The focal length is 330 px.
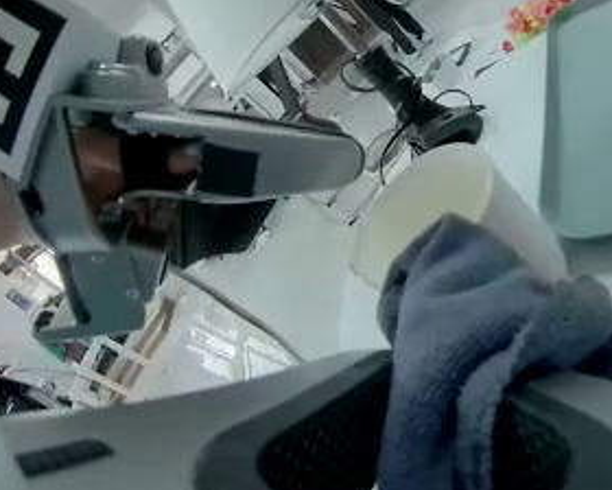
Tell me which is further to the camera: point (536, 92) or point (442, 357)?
point (536, 92)

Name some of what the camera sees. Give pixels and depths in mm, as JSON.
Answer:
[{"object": "cloth", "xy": [473, 364], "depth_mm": 77}]

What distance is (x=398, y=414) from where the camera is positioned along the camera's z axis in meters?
0.088

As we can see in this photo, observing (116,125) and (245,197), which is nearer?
(116,125)

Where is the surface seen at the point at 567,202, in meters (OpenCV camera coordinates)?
(0.164, -0.023, 0.166)

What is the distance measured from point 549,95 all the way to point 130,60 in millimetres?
302

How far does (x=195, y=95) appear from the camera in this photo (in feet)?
11.668

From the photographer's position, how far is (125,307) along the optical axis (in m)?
0.156

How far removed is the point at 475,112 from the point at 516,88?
0.242 ft

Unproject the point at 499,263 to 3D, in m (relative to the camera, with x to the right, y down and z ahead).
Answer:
(0.060, 0.008, 0.094)

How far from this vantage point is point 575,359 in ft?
0.235

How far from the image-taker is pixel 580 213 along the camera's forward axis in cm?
15.4

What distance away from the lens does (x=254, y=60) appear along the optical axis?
223 millimetres

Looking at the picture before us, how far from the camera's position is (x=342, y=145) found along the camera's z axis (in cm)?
14.7

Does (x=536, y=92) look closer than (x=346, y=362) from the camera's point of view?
No

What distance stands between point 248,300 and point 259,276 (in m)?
0.202

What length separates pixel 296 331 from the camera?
1.787 metres

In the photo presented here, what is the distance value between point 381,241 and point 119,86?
0.141m
